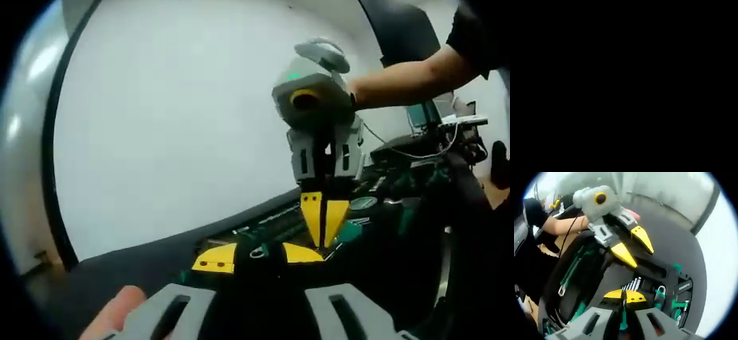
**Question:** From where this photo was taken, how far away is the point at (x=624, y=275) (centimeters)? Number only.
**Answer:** 14.6

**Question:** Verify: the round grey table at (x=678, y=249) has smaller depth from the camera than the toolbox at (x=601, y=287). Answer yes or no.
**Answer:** No.

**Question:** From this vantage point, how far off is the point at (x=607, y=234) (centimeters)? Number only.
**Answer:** 12.8

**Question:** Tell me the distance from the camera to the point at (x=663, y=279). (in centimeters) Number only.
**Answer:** 15.0

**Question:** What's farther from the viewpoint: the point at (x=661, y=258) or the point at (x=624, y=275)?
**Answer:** point at (x=661, y=258)

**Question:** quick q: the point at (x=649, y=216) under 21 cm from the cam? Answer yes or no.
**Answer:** No.

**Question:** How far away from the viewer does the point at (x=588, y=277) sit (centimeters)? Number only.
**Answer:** 13.5

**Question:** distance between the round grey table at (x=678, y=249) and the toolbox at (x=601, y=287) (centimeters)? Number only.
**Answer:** 32.0

